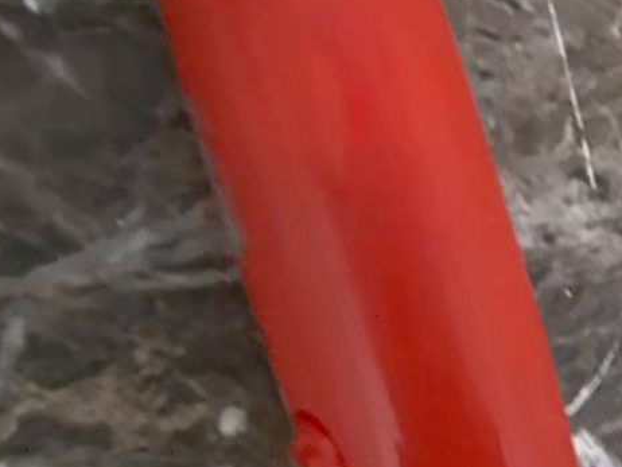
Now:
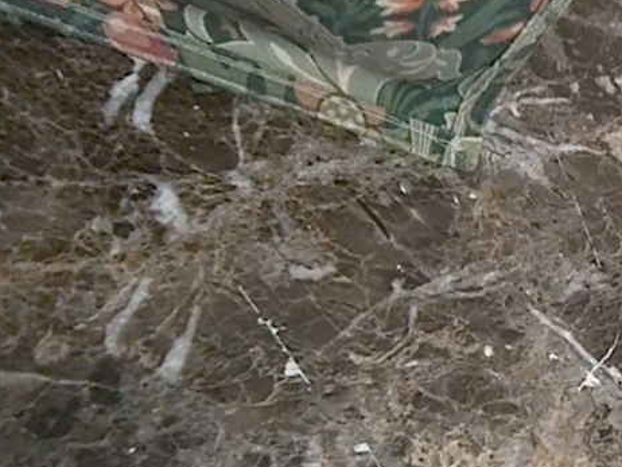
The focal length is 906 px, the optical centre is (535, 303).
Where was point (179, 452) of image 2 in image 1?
out of view
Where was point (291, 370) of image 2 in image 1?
out of view
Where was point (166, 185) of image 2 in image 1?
out of view
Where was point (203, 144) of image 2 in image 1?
out of view
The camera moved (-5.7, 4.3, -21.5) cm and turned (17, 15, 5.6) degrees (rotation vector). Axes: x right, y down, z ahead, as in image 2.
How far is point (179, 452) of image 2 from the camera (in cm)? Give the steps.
In image 1: out of view, so can't triangulate
Depth ≈ 25.2 cm
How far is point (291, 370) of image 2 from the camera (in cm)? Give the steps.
In image 1: out of view, so can't triangulate
Depth ≈ 27.8 cm
